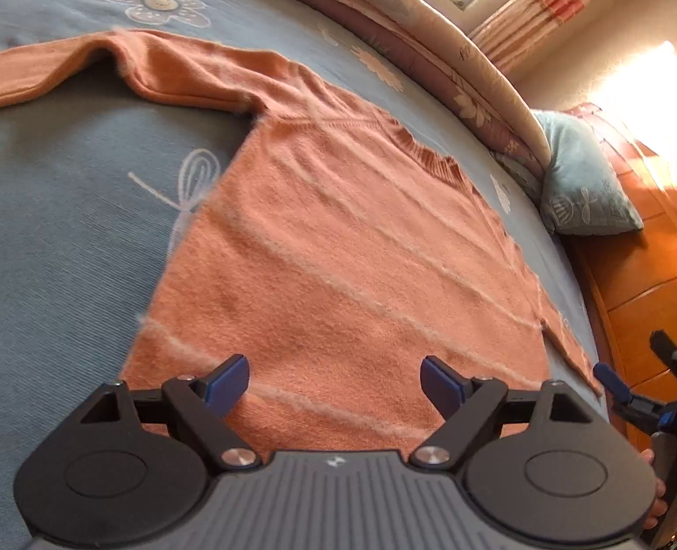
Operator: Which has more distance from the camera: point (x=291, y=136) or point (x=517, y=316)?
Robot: point (x=517, y=316)
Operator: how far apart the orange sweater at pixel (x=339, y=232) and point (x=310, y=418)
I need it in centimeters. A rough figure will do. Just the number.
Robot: 15
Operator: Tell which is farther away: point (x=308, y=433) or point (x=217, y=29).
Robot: point (x=217, y=29)
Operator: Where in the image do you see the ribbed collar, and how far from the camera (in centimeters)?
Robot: (x=427, y=153), 45 cm
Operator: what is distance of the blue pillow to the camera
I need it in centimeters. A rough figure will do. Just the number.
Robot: 84
